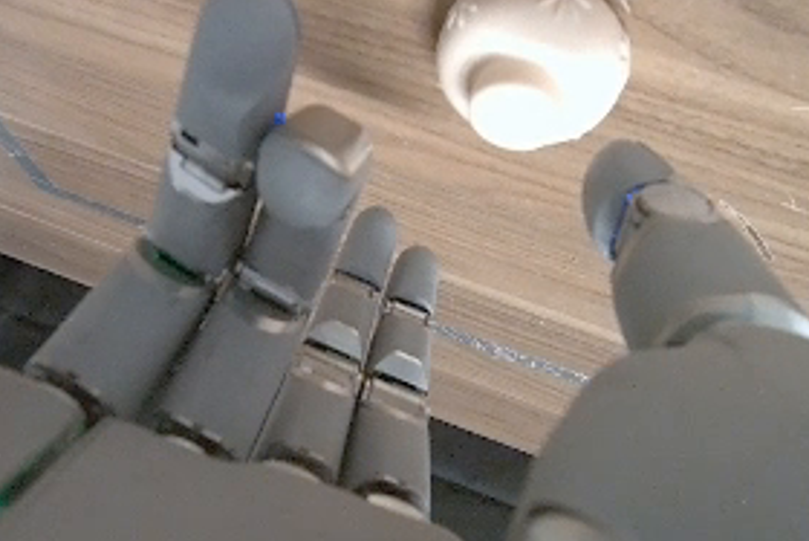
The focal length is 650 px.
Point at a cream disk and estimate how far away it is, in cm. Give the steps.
Position in the image: (538, 56)
Endpoints: (441, 81), (626, 35)
Size in the image = sqrt((626 - 441)^2 + (81 - 35)^2) = 191 px
Actual size: about 4.7 cm
Depth = focal length * actual size / size in the image = 650 * 4.7 / 191 = 16.0 cm
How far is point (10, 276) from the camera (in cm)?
70.0
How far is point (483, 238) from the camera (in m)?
0.290
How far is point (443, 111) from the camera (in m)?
0.222
